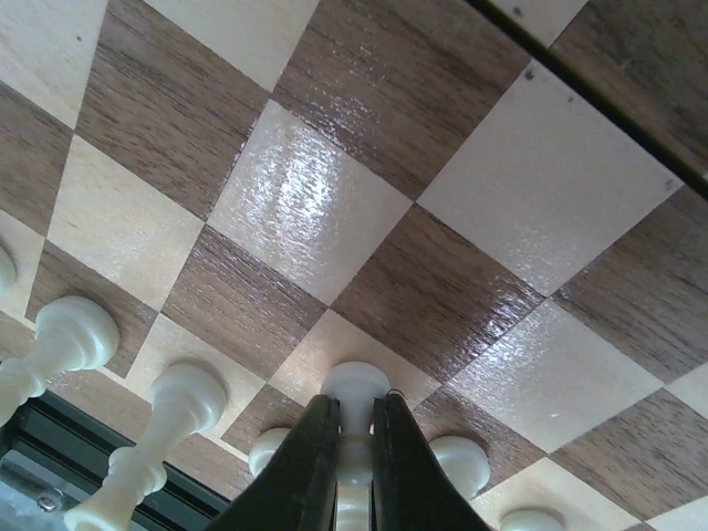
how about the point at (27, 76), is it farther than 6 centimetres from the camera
Yes.
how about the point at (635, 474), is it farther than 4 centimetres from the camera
Yes.
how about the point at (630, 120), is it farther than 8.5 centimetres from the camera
No.
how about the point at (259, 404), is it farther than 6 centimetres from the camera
Yes.
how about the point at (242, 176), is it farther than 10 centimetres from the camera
No.
